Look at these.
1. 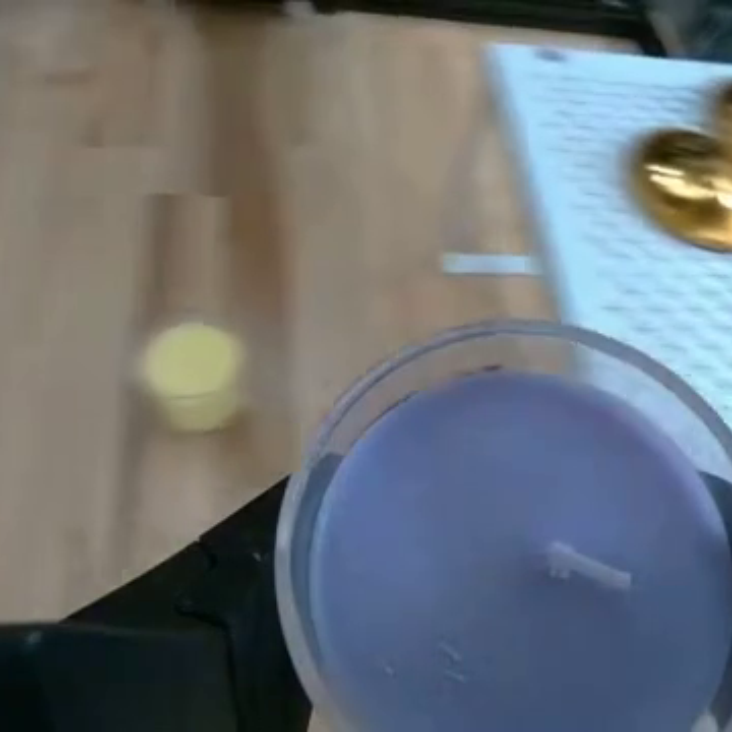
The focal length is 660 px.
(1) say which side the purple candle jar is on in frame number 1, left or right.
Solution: right
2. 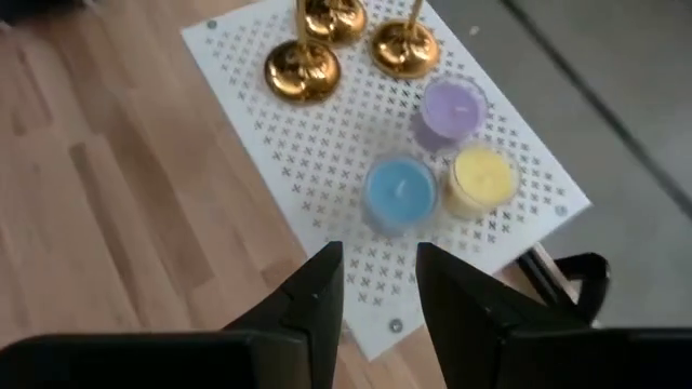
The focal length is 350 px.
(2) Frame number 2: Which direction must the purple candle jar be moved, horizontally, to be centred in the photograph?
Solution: left
